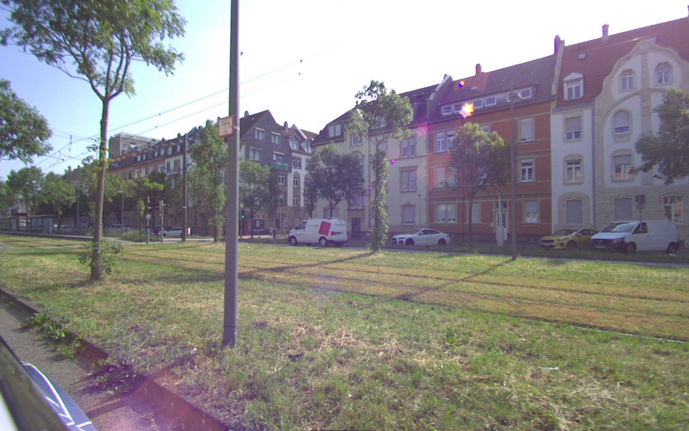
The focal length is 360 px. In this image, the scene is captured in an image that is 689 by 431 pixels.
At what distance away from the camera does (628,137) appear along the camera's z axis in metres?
26.8

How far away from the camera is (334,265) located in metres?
12.7

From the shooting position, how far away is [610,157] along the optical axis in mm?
27488

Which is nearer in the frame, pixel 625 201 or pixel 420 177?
pixel 625 201

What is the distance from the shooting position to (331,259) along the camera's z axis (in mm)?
14496

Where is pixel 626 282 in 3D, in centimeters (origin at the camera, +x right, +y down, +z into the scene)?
(691, 159, 862)

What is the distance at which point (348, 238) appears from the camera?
24.0 meters

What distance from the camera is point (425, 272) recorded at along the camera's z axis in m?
10.6

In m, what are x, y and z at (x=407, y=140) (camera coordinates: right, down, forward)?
(7.33, -7.68, 38.65)

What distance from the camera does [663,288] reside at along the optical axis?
7.57 metres

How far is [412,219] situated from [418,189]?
323 centimetres

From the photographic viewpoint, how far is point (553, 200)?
98.0 ft

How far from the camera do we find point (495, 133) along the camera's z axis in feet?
80.8

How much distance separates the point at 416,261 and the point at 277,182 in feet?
103

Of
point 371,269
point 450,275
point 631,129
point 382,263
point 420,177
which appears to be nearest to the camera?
point 450,275

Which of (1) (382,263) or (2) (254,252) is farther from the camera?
(2) (254,252)

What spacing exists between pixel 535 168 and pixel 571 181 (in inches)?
111

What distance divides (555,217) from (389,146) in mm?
17700

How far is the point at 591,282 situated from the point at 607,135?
25271 millimetres

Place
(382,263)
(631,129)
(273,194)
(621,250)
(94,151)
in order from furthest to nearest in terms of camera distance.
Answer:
(273,194)
(631,129)
(621,250)
(382,263)
(94,151)

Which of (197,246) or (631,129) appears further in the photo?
(631,129)

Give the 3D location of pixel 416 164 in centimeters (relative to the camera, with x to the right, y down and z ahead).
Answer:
(813, -513, 3778)

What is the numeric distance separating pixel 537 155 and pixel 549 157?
0.93 metres
